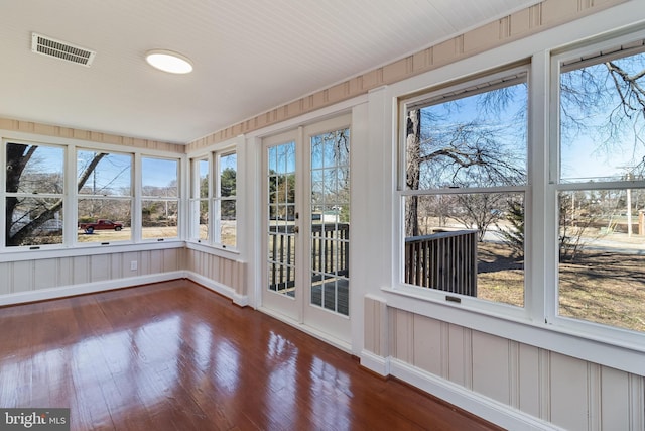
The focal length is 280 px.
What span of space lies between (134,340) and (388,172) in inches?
114

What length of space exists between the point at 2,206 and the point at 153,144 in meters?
2.03

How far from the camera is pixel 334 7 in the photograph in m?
1.62

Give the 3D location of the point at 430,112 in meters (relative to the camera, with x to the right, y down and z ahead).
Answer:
(0.83, -0.79, 2.16)

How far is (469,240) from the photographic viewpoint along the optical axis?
2.07m

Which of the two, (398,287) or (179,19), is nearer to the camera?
(179,19)

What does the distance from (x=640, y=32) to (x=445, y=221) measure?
1358mm

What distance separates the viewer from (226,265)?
417cm

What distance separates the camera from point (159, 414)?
179 centimetres

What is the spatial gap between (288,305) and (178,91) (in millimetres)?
2548

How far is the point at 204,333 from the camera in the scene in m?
2.95

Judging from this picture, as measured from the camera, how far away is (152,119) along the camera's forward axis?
367 cm

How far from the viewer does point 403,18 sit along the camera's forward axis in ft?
5.64

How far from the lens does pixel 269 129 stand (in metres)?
3.38

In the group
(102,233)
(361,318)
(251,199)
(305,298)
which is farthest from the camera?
(102,233)

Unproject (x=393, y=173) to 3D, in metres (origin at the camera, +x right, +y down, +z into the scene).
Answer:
(0.56, -0.34, 2.23)

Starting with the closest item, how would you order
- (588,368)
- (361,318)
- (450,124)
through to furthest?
1. (588,368)
2. (450,124)
3. (361,318)

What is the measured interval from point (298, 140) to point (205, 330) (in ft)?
7.50

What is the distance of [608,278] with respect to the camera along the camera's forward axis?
1515 millimetres

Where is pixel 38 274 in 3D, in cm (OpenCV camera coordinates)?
(-391, 81, 388)

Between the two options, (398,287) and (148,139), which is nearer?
(398,287)

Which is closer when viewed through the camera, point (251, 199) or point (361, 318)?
point (361, 318)

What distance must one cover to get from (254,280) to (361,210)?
192 centimetres
